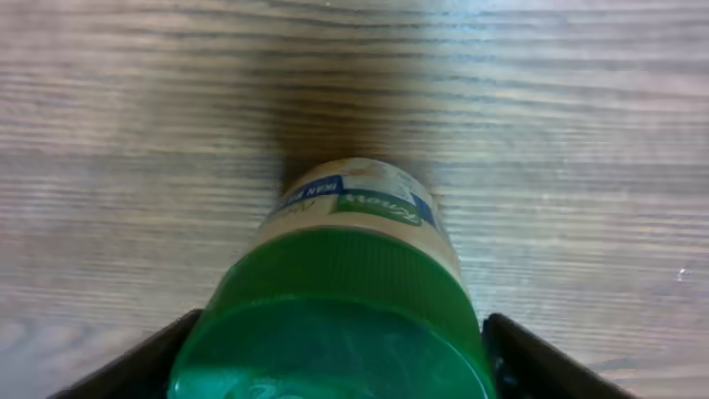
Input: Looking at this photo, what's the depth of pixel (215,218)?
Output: 15.2 cm.
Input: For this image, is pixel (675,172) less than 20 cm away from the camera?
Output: Yes.
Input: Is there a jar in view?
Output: Yes.
